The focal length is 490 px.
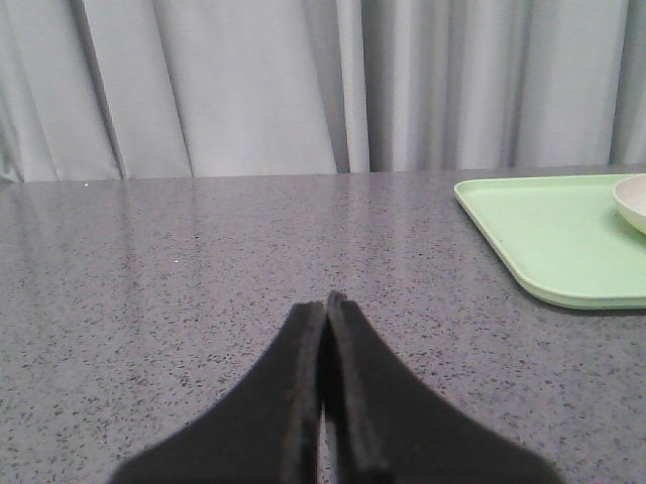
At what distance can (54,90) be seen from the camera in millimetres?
620

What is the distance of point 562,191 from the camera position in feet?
1.73

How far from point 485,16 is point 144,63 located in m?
0.41

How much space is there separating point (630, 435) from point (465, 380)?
7.2 cm

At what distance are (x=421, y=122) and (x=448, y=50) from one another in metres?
0.09

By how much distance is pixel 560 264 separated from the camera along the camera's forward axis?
0.36 meters

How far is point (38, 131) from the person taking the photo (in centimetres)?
65.1

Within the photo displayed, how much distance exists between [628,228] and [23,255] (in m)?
0.52

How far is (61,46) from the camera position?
60.1 centimetres

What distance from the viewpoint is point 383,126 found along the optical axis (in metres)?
0.66

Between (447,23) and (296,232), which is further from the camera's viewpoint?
(447,23)

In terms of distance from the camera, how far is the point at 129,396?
25.1 cm

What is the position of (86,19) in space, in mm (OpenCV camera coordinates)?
(-286, -241, 601)

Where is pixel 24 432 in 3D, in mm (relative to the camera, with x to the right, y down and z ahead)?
(-139, 99, 231)

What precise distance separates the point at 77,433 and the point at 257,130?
468 mm

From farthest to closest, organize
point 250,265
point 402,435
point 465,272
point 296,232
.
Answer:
point 296,232, point 250,265, point 465,272, point 402,435

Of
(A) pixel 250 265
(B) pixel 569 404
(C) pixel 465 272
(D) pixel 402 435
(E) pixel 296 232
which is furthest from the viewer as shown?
(E) pixel 296 232

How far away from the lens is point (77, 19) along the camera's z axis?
605 mm

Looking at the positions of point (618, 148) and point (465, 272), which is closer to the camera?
point (465, 272)

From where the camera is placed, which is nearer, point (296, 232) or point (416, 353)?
point (416, 353)

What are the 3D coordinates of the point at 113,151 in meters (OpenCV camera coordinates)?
(-0.281, -0.091, 0.665)

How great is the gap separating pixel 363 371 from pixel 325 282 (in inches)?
10.84

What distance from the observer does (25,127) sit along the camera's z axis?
64.6 centimetres
